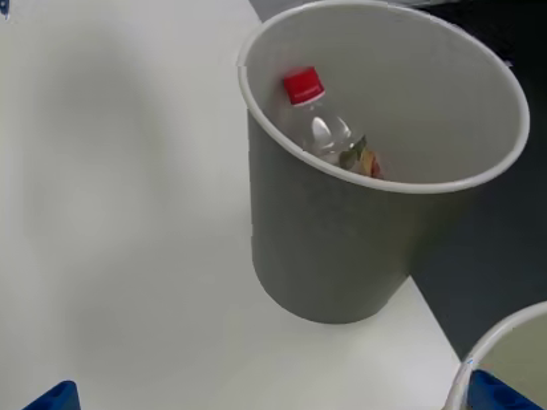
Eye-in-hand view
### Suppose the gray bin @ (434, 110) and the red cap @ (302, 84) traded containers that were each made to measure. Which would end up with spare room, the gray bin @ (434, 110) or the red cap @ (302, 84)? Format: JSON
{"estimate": "the red cap"}

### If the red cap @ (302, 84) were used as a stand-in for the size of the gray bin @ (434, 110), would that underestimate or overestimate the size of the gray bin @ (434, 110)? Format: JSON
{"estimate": "underestimate"}

